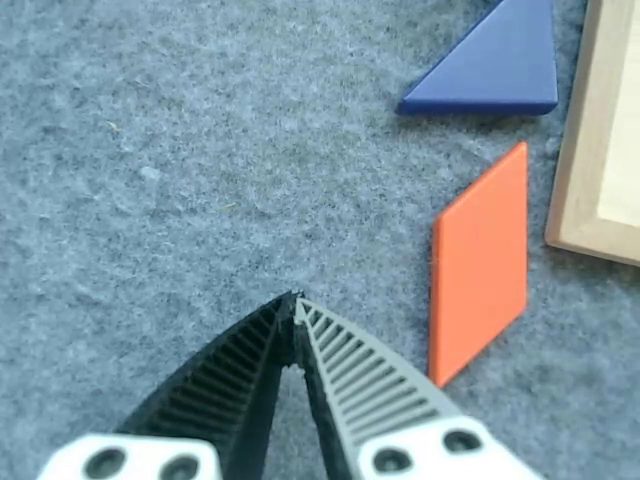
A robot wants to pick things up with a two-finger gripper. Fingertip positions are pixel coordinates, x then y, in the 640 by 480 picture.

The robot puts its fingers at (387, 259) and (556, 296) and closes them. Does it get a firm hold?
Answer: Yes

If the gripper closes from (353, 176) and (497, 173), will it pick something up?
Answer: No

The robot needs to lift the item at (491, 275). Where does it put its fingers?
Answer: [[397, 206], [553, 319]]

